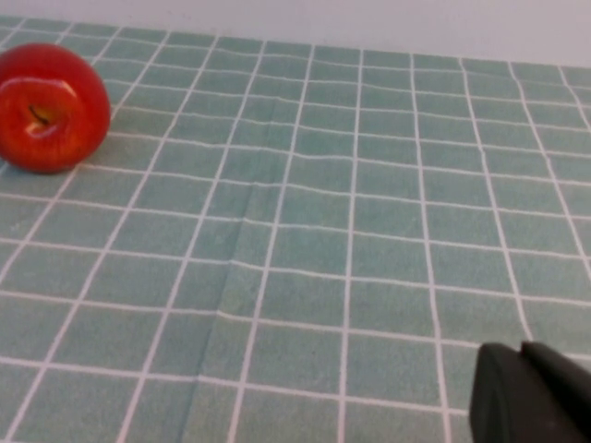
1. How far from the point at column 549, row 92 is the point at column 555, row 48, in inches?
2.5 in
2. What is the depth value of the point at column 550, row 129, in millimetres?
Approximately 437 mm.
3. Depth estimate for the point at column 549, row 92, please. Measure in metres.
It's roughly 0.477 m from the lens.
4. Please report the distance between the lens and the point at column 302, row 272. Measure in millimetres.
The point at column 302, row 272 sits about 314 mm away.
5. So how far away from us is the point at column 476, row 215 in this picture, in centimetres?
I'd say 36.0 cm.
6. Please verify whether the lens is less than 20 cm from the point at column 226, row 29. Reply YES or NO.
NO.
